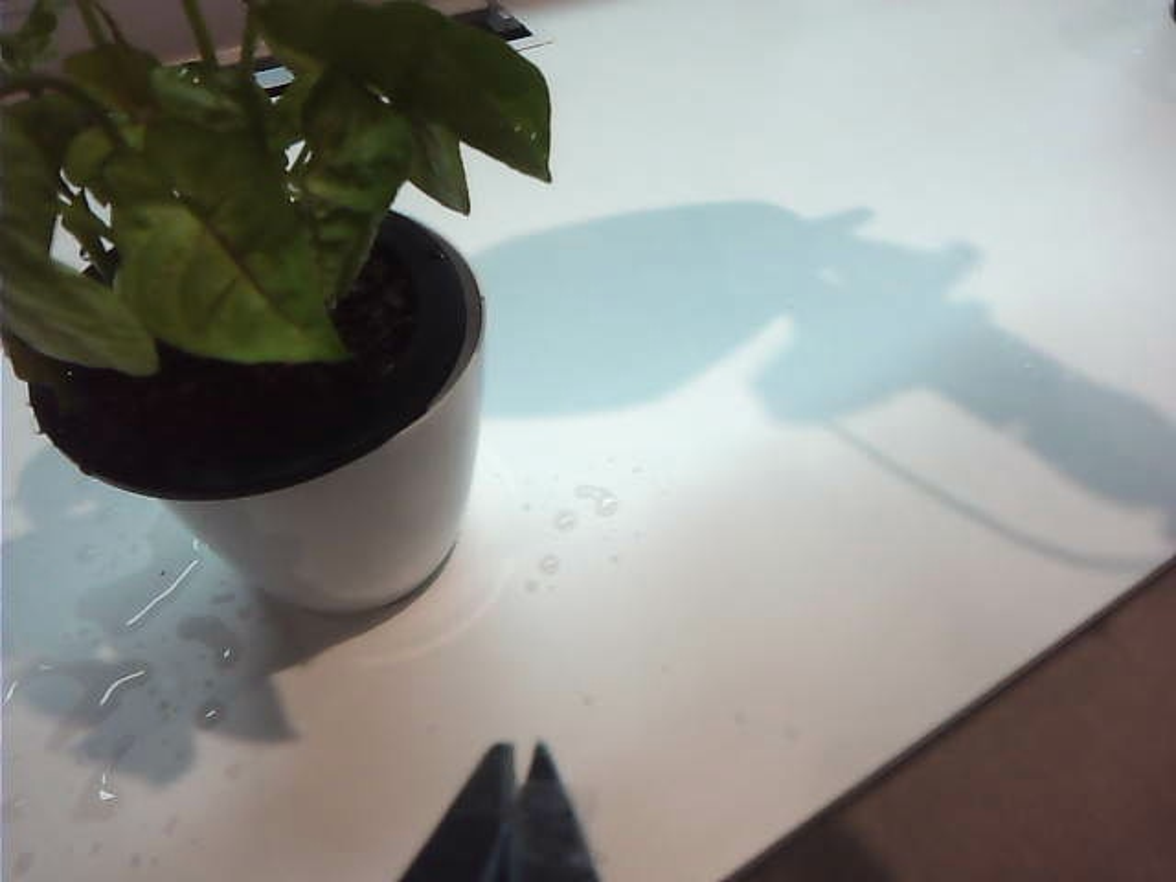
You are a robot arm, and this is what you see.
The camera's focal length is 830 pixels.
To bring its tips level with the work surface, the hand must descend 22.4 centimeters.
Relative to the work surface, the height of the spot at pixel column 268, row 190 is 22.0 centimeters.
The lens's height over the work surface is 32.2 centimeters.
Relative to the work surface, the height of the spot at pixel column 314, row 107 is 21.4 centimeters.
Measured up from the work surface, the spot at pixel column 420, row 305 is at 13.0 centimeters.
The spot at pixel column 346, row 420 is 12.9 centimeters above the work surface.
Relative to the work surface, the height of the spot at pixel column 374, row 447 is 12.8 centimeters.
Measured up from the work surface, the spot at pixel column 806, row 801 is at 0.0 centimeters.
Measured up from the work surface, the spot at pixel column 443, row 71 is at 21.8 centimeters.
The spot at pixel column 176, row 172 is 22.1 centimeters above the work surface.
